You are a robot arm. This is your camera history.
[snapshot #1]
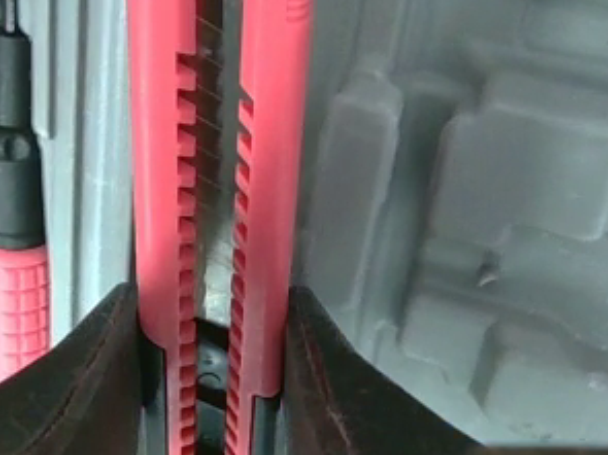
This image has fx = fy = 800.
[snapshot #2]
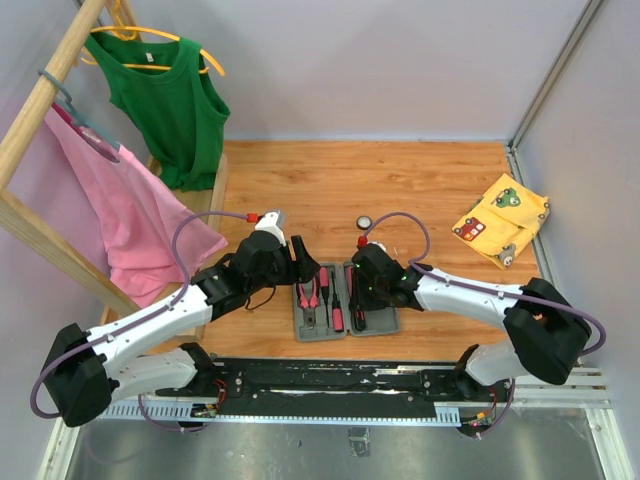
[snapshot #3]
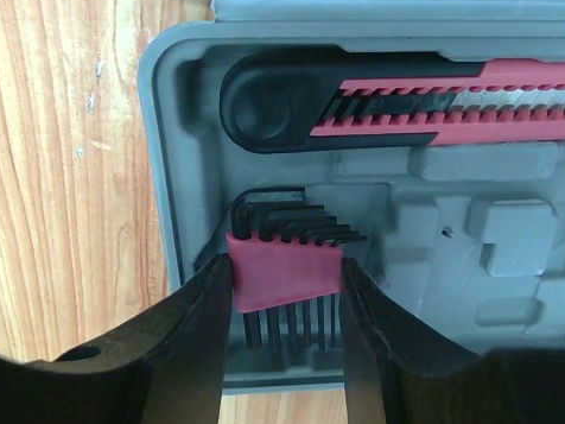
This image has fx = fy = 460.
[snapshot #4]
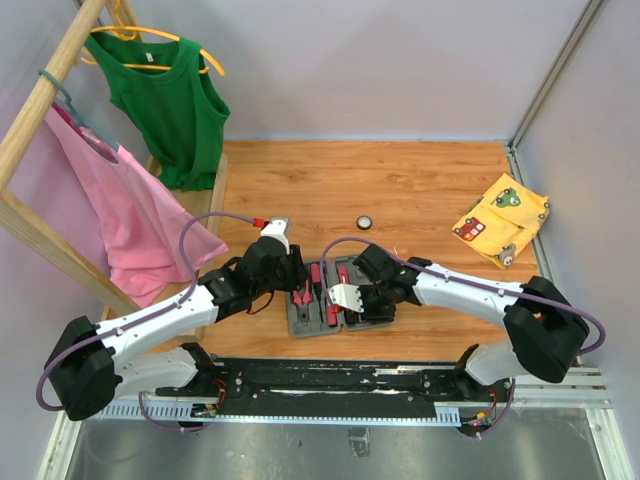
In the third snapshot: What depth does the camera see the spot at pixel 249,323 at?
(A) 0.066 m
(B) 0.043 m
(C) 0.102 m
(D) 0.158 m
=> (D)
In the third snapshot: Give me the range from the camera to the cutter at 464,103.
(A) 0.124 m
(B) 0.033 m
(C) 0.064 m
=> (A)
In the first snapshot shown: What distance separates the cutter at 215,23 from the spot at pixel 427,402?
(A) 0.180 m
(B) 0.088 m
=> (B)
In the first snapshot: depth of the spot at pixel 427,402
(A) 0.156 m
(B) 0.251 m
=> (A)
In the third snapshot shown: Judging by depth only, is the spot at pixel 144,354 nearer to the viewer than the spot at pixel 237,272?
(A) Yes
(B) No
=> (A)
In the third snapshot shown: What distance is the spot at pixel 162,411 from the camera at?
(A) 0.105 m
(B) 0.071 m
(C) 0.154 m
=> (B)
